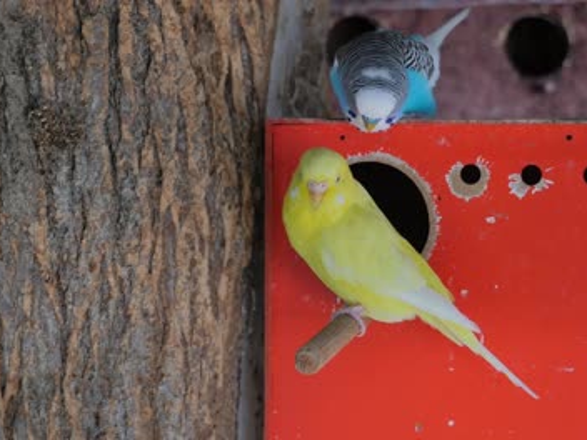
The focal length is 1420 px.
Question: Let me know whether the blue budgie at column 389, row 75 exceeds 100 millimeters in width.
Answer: No.

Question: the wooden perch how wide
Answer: Approximately 14 millimeters.

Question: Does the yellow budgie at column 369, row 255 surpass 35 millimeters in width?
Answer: Yes.

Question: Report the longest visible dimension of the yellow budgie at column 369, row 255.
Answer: Approximately 173 millimeters.

